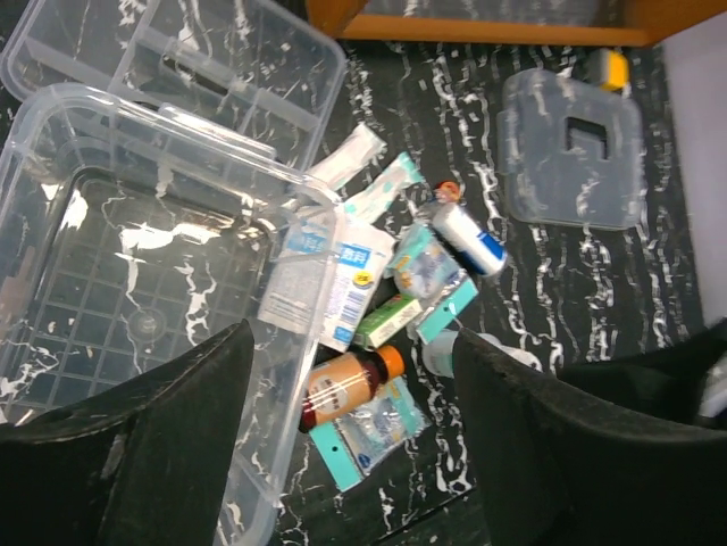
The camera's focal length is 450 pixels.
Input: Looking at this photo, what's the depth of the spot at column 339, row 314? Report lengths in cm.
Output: 37.4 cm
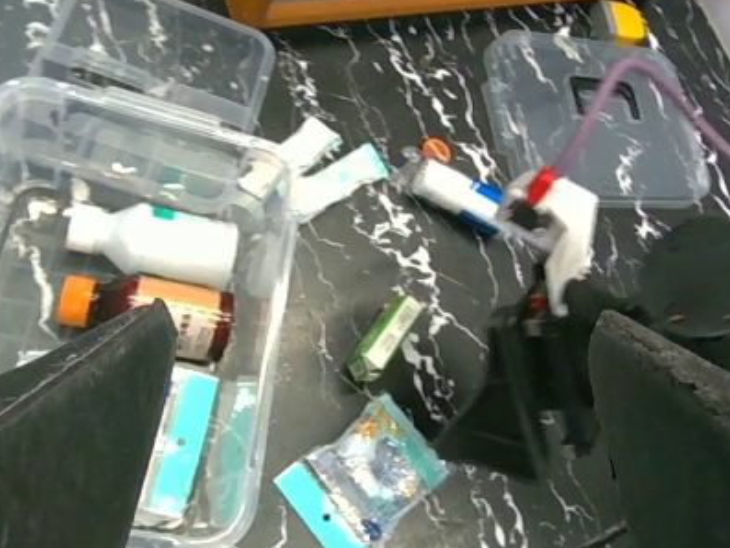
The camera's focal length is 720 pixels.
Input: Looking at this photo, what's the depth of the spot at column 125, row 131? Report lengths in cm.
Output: 39.1 cm
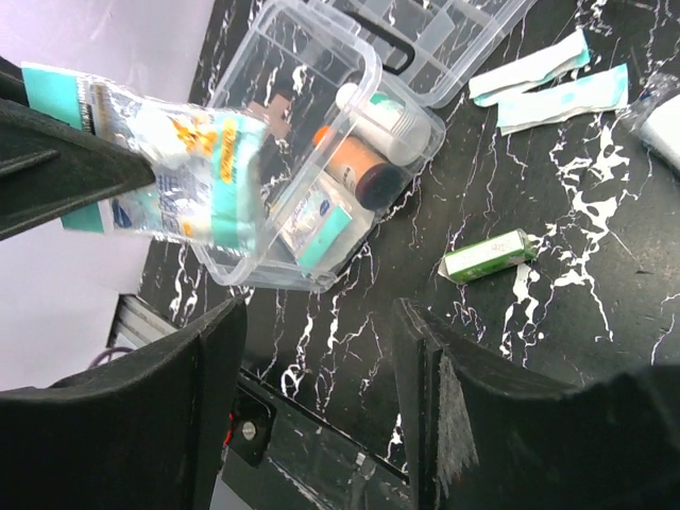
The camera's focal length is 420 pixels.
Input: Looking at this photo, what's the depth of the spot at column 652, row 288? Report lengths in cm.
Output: 26.0 cm
